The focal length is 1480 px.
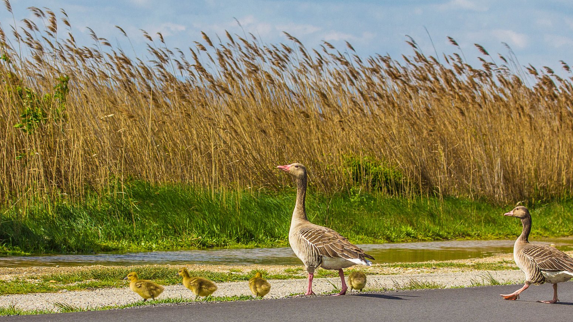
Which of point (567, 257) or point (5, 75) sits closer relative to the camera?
point (567, 257)

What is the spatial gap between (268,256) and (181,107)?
25.1 ft

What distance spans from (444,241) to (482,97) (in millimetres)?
7865

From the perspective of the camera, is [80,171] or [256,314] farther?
[80,171]

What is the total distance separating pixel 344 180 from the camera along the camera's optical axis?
34.2 meters

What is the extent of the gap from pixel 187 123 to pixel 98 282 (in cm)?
1498

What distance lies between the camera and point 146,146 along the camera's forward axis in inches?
1212

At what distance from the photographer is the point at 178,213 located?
2858 cm

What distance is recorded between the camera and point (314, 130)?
34.2 meters

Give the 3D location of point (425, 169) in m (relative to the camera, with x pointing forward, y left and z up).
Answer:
(36.39, -3.43, -0.21)

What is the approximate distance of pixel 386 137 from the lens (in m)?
36.1

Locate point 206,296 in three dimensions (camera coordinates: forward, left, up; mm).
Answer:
(16080, 875, -1478)

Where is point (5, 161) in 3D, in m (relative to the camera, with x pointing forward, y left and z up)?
(25.86, 4.93, 0.00)

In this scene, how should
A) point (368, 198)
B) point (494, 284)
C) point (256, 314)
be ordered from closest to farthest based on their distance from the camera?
point (256, 314) → point (494, 284) → point (368, 198)

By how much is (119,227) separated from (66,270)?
797 centimetres

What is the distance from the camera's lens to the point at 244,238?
29.1 meters

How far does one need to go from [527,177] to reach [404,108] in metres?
4.61

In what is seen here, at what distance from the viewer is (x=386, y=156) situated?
3591 centimetres

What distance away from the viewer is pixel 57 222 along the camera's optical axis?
2608 cm

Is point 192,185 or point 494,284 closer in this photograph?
point 494,284

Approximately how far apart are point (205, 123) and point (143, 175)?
7.08 feet

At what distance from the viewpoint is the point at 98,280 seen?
699 inches

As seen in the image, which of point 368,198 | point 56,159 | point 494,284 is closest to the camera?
point 494,284
